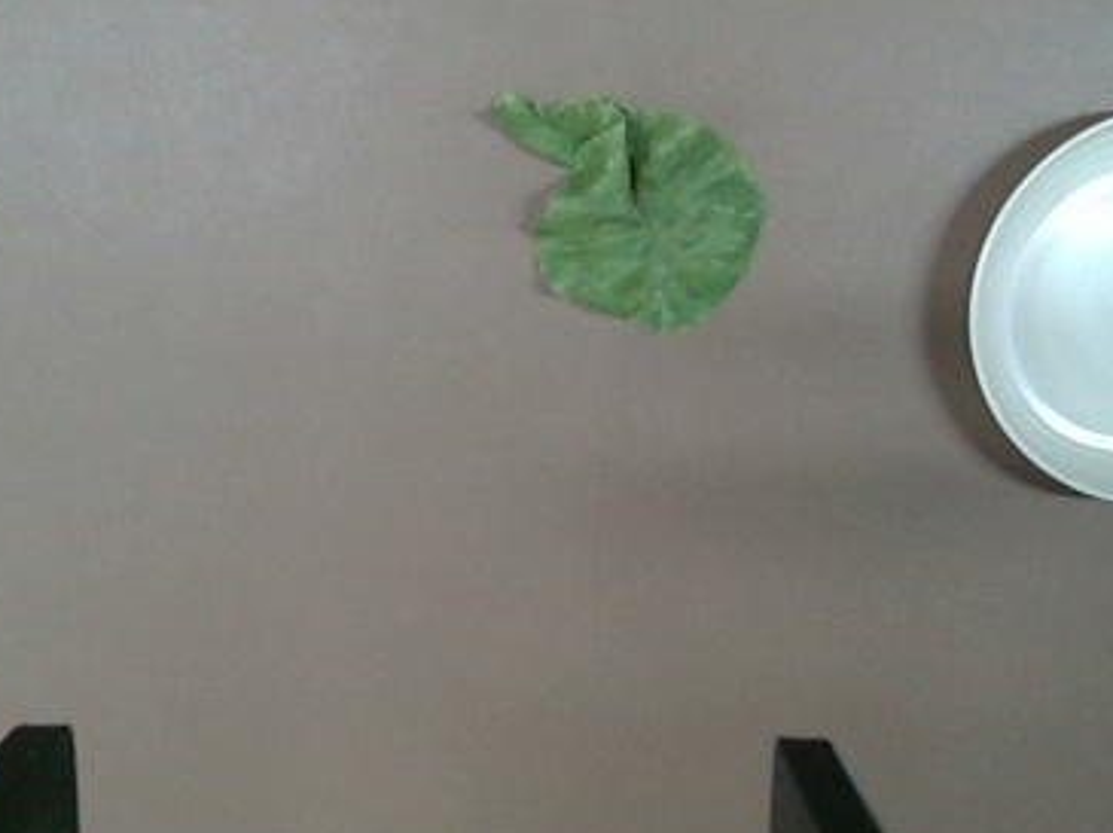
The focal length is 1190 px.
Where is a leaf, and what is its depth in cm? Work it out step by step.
Pixel: (651, 230)
Endpoints: (596, 310), (640, 110)
Size in the image = sqrt((640 - 596)^2 + (310 - 110)^2) = 205 px
Physical size: about 10.0 cm
Depth = focal length * physical size / size in the image = 1190 * 10.0 / 205 = 58.0 cm
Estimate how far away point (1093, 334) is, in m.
0.594
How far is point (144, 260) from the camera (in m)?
0.595
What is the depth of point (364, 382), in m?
0.603
